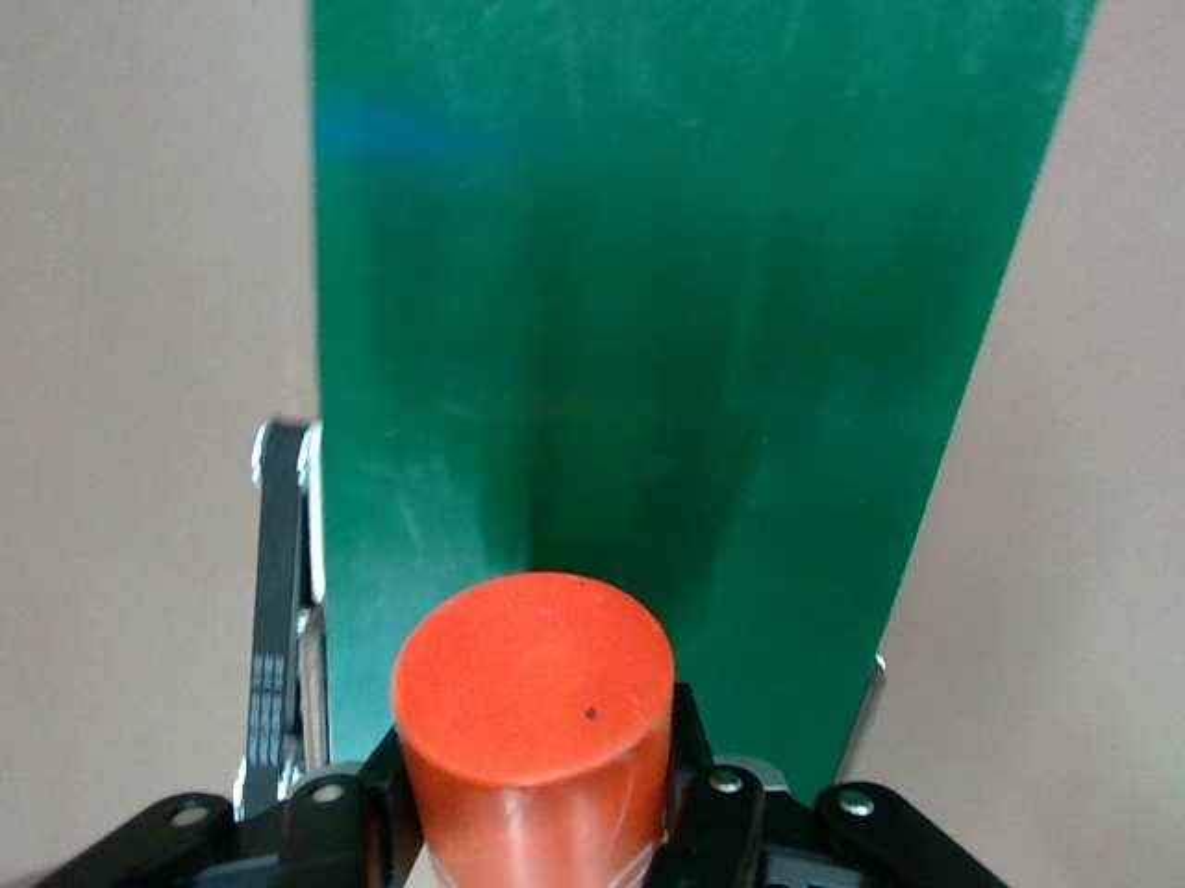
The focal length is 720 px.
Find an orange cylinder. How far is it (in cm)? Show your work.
Pixel: (532, 685)
Endpoints: (399, 730), (669, 730)
Size in the image = 669 - 399 = 270 px
Actual size ~ 4.1 cm
Depth = focal length * actual size / size in the image = 720 * 4.1 / 270 = 10.9 cm
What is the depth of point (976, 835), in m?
0.328
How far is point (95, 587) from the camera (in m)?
0.257
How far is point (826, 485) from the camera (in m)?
0.172
